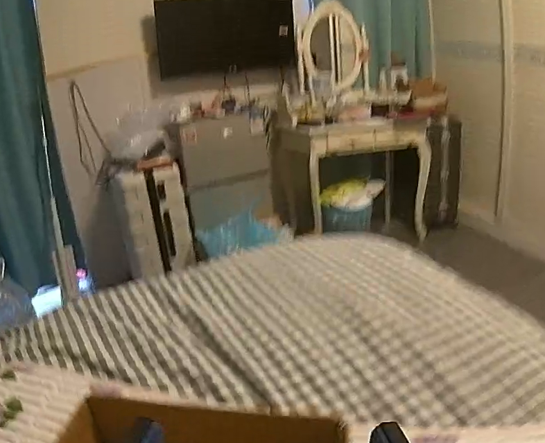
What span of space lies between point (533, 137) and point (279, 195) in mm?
1438

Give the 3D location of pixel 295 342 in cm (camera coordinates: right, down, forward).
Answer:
(2.9, 15.1, 52.3)

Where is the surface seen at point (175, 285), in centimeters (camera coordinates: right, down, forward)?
(-15.6, 10.0, 67.3)

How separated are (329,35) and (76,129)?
142.7 cm

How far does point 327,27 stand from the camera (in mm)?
2246

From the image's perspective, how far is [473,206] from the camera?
2.55m

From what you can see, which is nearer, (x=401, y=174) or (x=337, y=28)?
(x=337, y=28)

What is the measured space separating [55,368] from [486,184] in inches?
100.60

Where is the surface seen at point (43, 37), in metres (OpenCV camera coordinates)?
(-1.086, -0.964, 1.750)

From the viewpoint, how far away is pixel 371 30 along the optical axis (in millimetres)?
2368

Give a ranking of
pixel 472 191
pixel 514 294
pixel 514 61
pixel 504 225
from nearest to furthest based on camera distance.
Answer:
1. pixel 514 294
2. pixel 514 61
3. pixel 504 225
4. pixel 472 191

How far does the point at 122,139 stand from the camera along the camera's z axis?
1.85m

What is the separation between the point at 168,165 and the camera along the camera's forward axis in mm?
1773

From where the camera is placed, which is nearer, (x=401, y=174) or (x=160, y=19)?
(x=160, y=19)

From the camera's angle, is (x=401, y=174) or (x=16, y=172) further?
(x=401, y=174)

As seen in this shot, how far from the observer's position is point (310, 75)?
2.28m

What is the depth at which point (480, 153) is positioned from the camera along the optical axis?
2410 millimetres

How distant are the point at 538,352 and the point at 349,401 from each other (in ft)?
0.85

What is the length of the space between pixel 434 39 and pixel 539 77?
0.85m

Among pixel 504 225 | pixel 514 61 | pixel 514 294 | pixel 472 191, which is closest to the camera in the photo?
pixel 514 294

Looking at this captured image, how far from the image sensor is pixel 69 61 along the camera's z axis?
1.83m

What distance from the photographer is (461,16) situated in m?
2.27

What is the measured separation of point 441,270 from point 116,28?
1.91m
